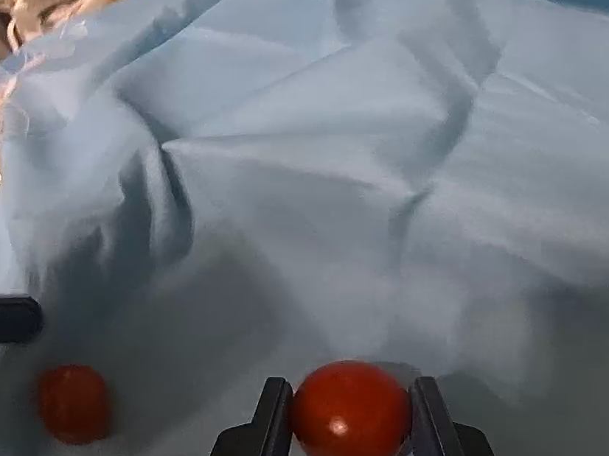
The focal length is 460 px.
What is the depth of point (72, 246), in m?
0.14
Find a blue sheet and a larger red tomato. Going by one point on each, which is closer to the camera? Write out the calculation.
Blue sheet: at (448, 132), depth ~ 17.0 cm
Larger red tomato: at (350, 412), depth ~ 10.7 cm
Comparison: 10.7 < 17.0
Closer to the camera: larger red tomato
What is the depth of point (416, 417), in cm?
10.7
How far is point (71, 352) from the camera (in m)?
0.14
